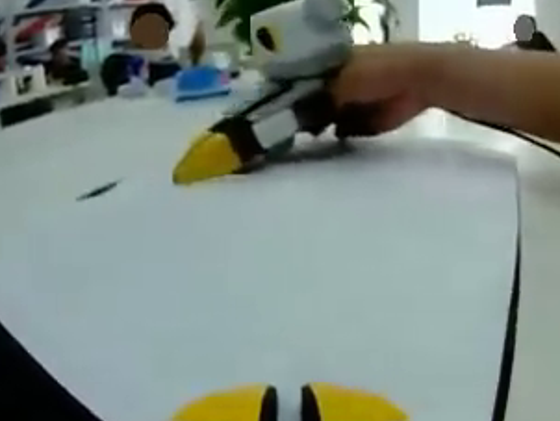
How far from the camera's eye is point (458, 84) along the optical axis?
299 mm

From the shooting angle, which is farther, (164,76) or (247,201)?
(164,76)

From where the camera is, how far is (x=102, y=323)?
157 mm

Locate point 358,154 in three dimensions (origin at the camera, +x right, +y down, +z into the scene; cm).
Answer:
(7.4, -5.3, 36.5)

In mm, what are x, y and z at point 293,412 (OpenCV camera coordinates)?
(4, 64, 113)

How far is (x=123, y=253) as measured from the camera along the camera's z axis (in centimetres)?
21.4

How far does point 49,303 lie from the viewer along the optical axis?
0.17m

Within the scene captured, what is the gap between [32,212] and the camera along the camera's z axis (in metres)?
0.28

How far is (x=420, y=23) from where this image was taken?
4515 mm

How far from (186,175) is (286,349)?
187mm

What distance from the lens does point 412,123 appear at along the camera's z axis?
52.0 cm

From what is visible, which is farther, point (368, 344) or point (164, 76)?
point (164, 76)

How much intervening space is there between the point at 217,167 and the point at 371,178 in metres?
0.12

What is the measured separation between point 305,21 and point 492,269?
22.9 cm

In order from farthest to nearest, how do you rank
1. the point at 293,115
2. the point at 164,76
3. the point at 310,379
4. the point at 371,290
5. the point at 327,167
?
1. the point at 164,76
2. the point at 327,167
3. the point at 293,115
4. the point at 371,290
5. the point at 310,379

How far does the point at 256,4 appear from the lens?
27.59 inches

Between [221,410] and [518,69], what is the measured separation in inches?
13.09
